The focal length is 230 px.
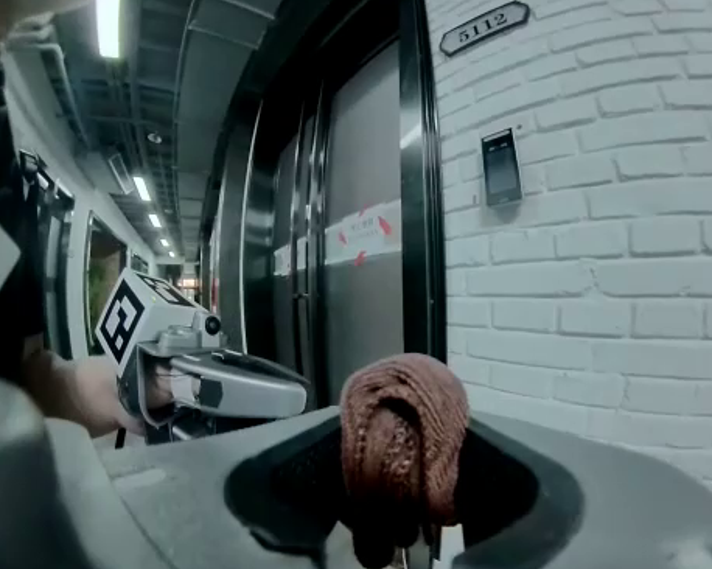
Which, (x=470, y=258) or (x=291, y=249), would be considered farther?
(x=291, y=249)

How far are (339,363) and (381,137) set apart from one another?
1.104 meters

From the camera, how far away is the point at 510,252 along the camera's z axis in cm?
38.0

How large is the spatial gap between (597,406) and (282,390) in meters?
0.479

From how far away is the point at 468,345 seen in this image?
45.3 centimetres

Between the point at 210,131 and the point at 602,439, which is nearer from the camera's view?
the point at 602,439

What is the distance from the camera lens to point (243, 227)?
2115 millimetres

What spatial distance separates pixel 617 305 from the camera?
0.228m

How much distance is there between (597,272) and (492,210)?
23.2cm

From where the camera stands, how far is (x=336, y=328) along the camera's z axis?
4.027ft

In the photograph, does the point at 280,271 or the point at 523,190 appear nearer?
the point at 523,190

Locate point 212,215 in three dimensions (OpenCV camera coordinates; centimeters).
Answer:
(-308.5, -144.6, 472.6)

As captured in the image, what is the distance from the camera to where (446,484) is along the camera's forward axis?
6.5 centimetres

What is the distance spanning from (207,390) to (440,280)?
0.458m

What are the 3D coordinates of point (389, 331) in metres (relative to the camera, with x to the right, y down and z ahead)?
(0.127, 0.185, 0.896)

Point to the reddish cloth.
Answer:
(400, 442)

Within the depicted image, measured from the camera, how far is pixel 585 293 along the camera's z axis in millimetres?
272

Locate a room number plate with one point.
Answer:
[484,28]

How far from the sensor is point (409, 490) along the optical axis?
6.8 cm
